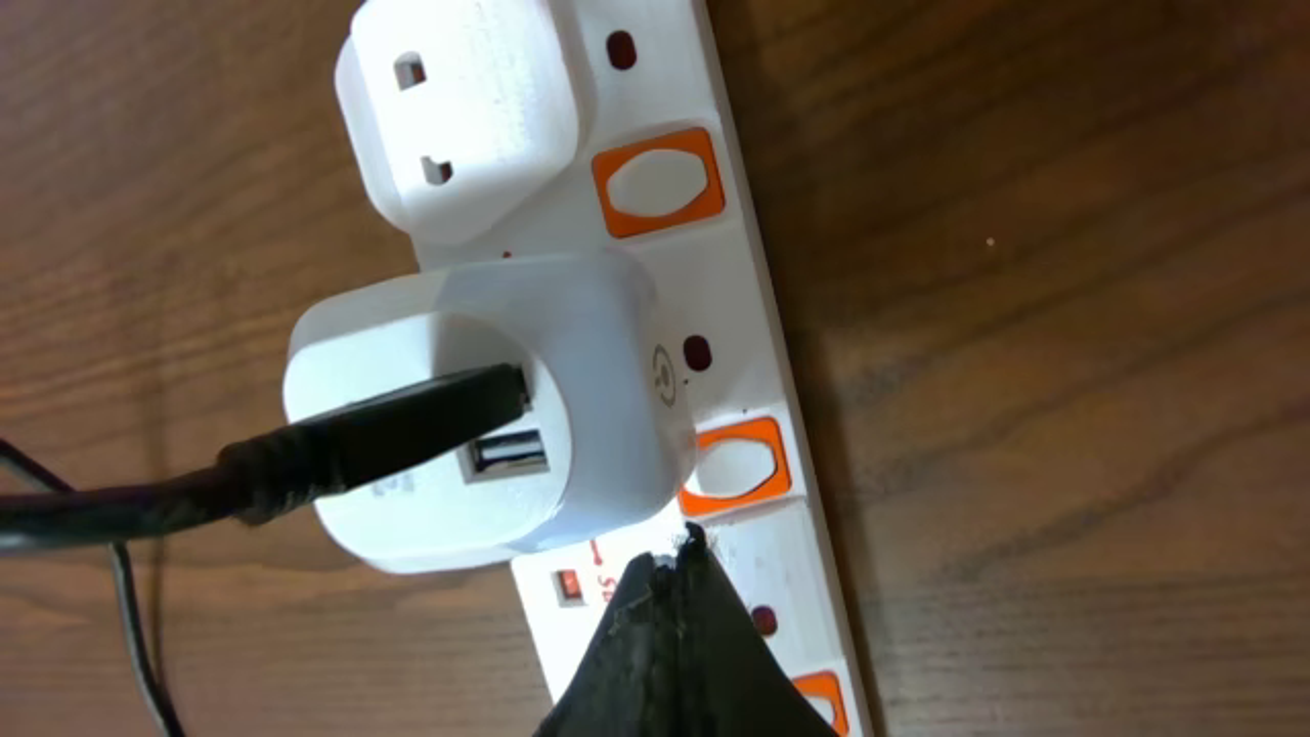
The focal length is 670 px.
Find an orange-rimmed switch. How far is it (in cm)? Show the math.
Location: (658, 175)
Edges: (600, 197), (718, 168)
Apparent size = √((718 − 600)² + (197 − 168)²) = 122 px
Real size ≈ 2.2 cm
Distance = focal length × real size ÷ apparent size = 670 × 2.2 ÷ 122 = 12.1 cm
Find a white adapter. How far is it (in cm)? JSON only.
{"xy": [580, 469], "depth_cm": 9.5}
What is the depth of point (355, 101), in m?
0.125
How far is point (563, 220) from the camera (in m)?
0.122
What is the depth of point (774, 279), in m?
0.138
